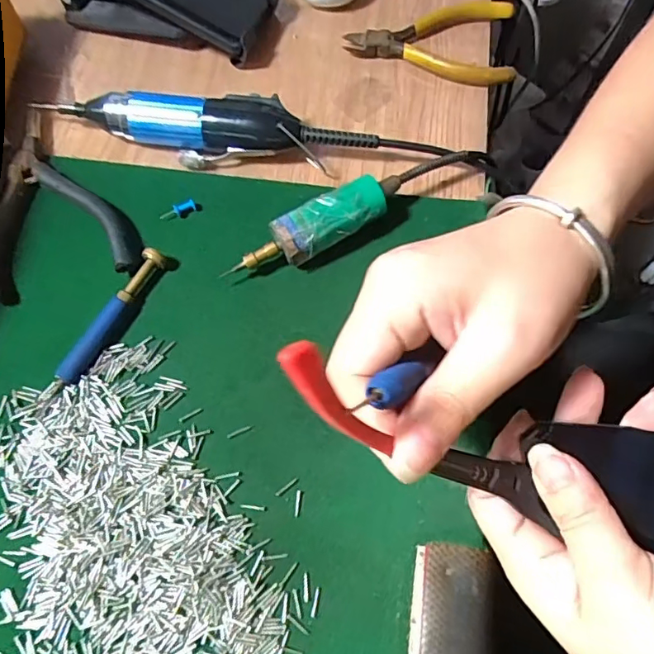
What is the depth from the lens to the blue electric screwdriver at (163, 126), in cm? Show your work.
Edges: (30, 107), (296, 118)
Real size parallel to the image plane ≈ 17.3 cm
Apparent size = √((296 − 30)² + (118 − 107)²) = 266 px
Focal length ≈ 530 px
Depth = focal length × real size ÷ apparent size = 530 × 17.3 ÷ 266 = 34.5 cm
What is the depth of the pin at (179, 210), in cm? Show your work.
Edges: (160, 219), (198, 204)
Real size parallel to the image plane ≈ 2.6 cm
Apparent size = √((198 − 160)² + (219 − 204)²) = 41 px
Depth = focal length × real size ÷ apparent size = 530 × 2.6 ÷ 41 = 33.6 cm
